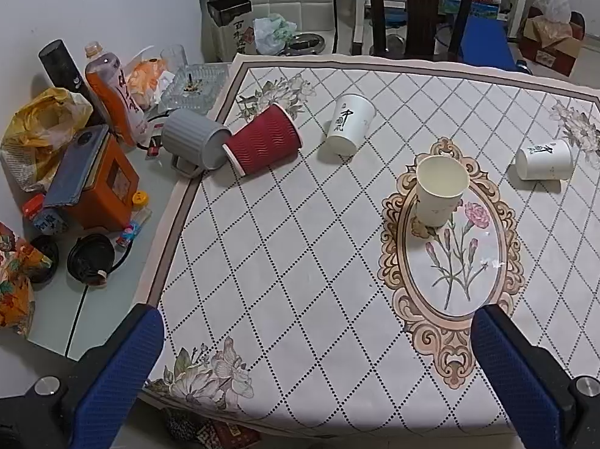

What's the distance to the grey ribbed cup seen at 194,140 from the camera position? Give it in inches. 22.6 inches
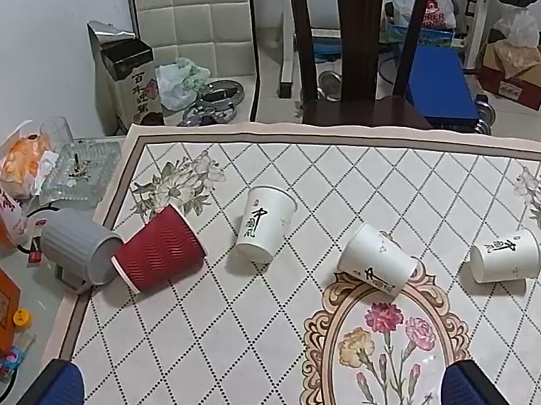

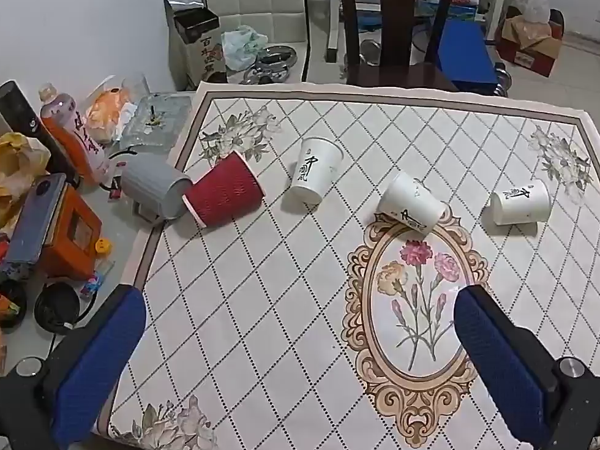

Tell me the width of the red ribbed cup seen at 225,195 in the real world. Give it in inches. 4.4 inches
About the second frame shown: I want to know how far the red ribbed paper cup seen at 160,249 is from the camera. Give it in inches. 21.6 inches
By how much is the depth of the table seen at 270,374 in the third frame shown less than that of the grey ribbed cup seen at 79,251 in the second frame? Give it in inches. 4.1 inches
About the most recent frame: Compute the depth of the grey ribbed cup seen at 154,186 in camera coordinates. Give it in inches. 21.7 inches
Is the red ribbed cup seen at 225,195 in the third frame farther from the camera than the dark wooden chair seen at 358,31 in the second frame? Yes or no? no
